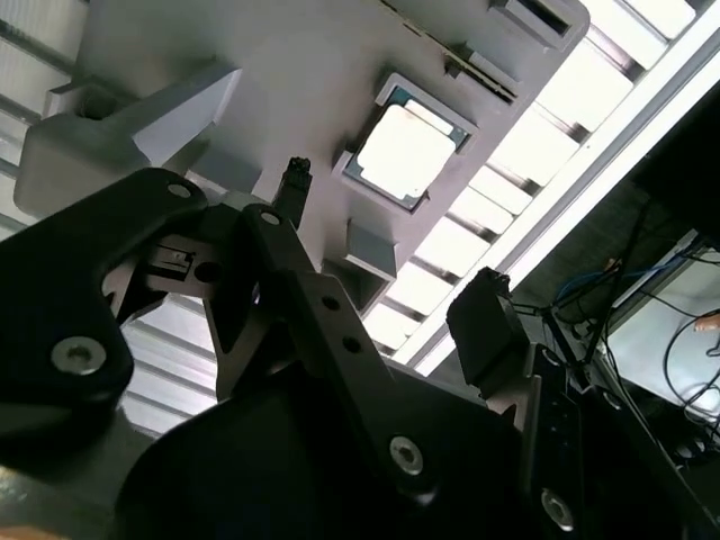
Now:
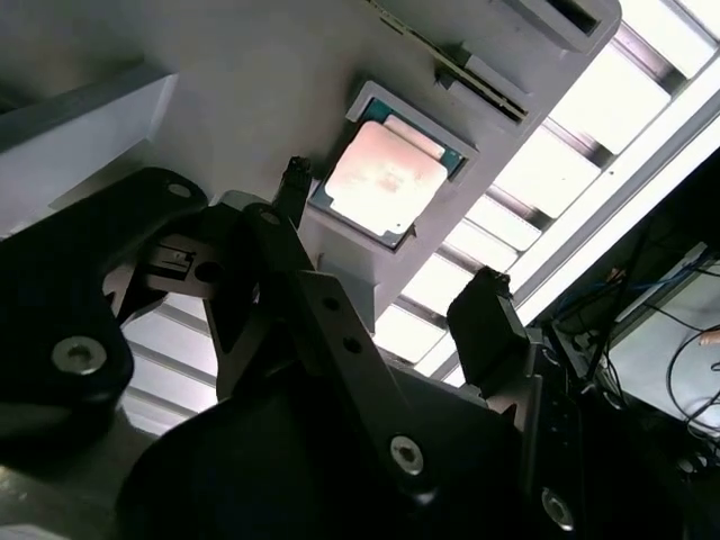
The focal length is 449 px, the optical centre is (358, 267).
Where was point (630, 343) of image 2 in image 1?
[627, 330]
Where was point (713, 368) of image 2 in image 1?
[709, 353]
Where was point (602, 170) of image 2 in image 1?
[580, 145]
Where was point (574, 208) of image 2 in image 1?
[558, 177]
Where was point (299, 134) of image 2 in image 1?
[336, 116]
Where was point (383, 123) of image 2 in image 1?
[404, 106]
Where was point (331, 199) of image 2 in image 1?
[361, 169]
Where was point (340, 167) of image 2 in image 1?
[369, 142]
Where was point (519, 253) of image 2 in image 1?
[514, 216]
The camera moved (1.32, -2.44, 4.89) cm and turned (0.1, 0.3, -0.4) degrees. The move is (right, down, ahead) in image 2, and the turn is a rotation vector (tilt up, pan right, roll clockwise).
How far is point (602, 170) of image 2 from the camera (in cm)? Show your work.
Match in image 1: (580, 145)
Lens distortion: small
Corrected for the turn = (580, 145) rotated by (-0.1, -0.3, 0.4) degrees = (578, 148)
Disparity in x = 578 - 602 = -24 px
Pixels from centre = 578 - 358 = 220 px
Depth = (focal length * move right - pixels from centre * move ahead) / disparity = (449 * 1.32 - 220 * 4.89) / (-24) = (592.68 - 1075.8) / (-24) = -483.12 / (-24) = 20.1 cm
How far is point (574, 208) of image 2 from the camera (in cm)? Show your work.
Match in image 1: (558, 177)
Lens distortion: small
Corrected for the turn = (558, 177) rotated by (-0.1, -0.3, 0.4) degrees = (556, 179)
Disparity in y = 179 - 208 = -29 px
Pixels from centre = 179 - 267 = -88 px
Depth = (focal length * move down - pixels from centre * move ahead) / disparity = (449 * (-2.44) - (-88) * 4.89) / (-29) = (-1095.56 - (-430.32)) / (-29) = -665.24 / (-29) = 22.9 cm
